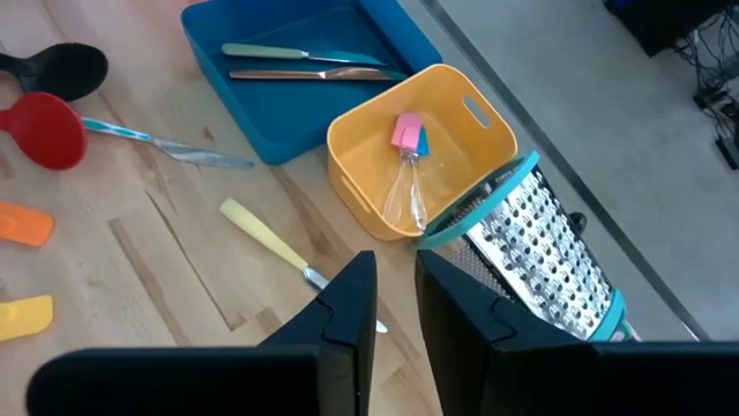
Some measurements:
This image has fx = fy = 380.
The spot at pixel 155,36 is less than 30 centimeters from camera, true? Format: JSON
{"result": false}
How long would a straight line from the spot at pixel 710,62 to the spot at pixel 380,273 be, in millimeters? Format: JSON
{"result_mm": 2852}
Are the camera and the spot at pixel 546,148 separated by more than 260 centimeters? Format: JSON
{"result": false}
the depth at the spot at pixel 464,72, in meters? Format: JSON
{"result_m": 1.754}
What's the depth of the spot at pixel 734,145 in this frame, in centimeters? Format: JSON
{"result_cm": 206.6}
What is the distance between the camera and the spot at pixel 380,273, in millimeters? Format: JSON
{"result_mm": 417}
